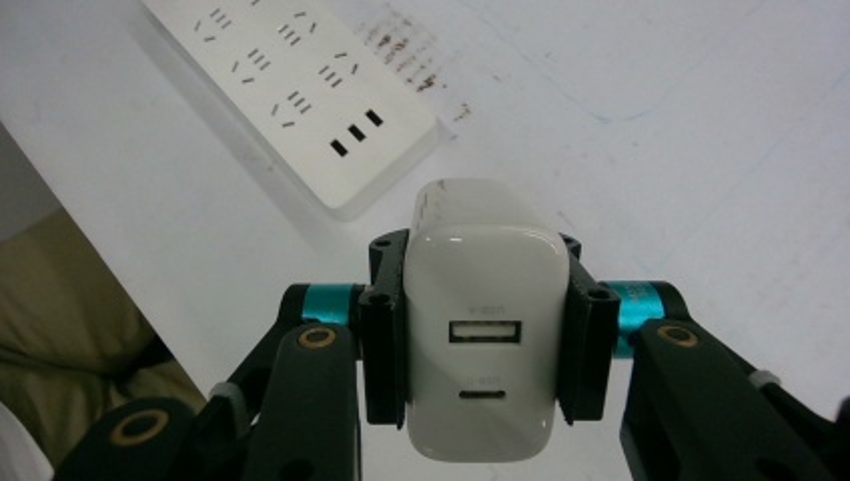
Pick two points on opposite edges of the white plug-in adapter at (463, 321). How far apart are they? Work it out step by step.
Real size ≈ 2.8 cm
Opposite edges: (409, 321), (560, 321)
Apparent size = 560 - 409 = 151 px
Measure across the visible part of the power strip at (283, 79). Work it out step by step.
Real size ≈ 8.4 cm
Opposite edges: (244, 114), (343, 26)
Apparent size = sqrt((343 - 244)^2 + (114 - 26)^2) = 132 px
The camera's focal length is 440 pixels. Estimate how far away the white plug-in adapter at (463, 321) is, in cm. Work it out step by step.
Distance from the camera = focal length * real size / apparent size = 440 * 2.8 / 151 = 8.2 cm
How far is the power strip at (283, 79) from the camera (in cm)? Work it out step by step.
Distance from the camera = focal length * real size / apparent size = 440 * 8.4 / 132 = 28.0 cm
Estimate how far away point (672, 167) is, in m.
0.28
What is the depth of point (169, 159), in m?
0.30
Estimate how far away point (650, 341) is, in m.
0.07
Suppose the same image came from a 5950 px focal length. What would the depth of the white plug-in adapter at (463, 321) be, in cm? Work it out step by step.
Distance from the camera = focal length * real size / apparent size = 5950 * 2.8 / 151 = 110.3 cm
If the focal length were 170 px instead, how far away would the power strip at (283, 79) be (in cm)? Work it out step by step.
Distance from the camera = focal length * real size / apparent size = 170 * 8.4 / 132 = 10.8 cm
